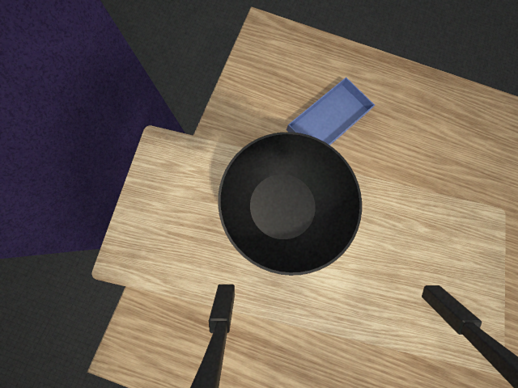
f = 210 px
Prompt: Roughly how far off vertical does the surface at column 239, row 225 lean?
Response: 35 deg

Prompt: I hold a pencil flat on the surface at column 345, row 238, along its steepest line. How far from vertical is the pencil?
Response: 11 deg

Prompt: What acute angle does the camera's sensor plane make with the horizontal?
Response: 11 deg

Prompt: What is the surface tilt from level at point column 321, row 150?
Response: 78 deg

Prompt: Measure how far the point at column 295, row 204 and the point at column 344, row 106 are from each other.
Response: 17 cm

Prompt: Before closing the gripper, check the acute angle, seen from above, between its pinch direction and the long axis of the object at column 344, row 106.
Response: 42 deg

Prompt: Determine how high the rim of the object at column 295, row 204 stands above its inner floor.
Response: 6 cm

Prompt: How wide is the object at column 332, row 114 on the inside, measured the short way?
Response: 6 cm

